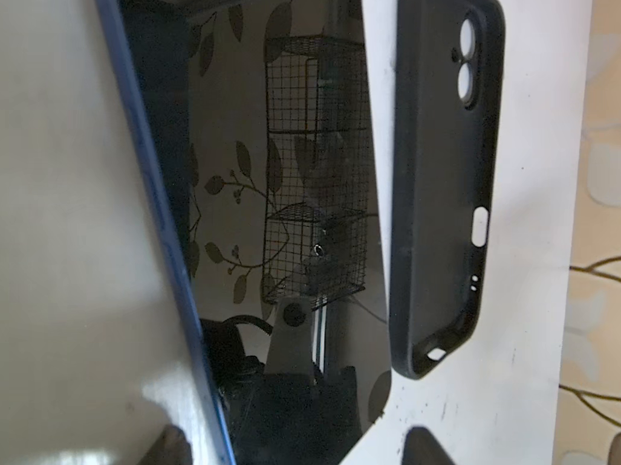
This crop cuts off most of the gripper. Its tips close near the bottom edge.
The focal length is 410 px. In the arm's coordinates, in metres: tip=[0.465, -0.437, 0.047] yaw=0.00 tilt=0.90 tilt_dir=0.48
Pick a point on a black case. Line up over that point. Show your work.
Black case: pixel (446, 134)
Spot straight below the gripper: (245, 426)
Gap right in the image ≈ 0.109 m
Gap up in the image ≈ 0.078 m
Image right, in the arm's axes = (cos(yaw), sin(yaw)) = (cos(0.00), sin(0.00)) = (1.000, 0.000)
Image up, in the arm's axes = (-sin(yaw), cos(yaw)) = (0.000, 1.000)
Move = gap right × image right + gap up × image up = 0.109 × (1.000, 0.000) + 0.078 × (0.000, 1.000) = (0.109, 0.078) m
New position = tip + move = (0.465, -0.437) + (0.109, 0.078) = (0.574, -0.359) m
Length of the move = √(0.109² + 0.078²) = 0.134 m
Already lined up (within 0.02 m)? 0.134 ≥ 0.02, so no
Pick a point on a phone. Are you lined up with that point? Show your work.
Phone: pixel (228, 0)
Spot straight below the gripper: (245, 426)
Gap right in the image ≈ -0.008 m
Gap up in the image ≈ 0.095 m
Image right, in the arm's axes = (cos(yaw), sin(yaw)) = (cos(0.00), sin(0.00)) = (1.000, 0.000)
Image up, in the arm's axes = (-sin(yaw), cos(yaw)) = (0.000, 1.000)
Move = gap right × image right + gap up × image up = -0.008 × (1.000, 0.000) + 0.095 × (0.000, 1.000) = (-0.008, 0.095) m
New position = tip + move = (0.465, -0.437) + (-0.008, 0.095) = (0.457, -0.342) m
Length of the move = √((-0.008)² + 0.095²) = 0.095 m
Lined up (within 0.02 m)? 0.095 ≥ 0.02, so no
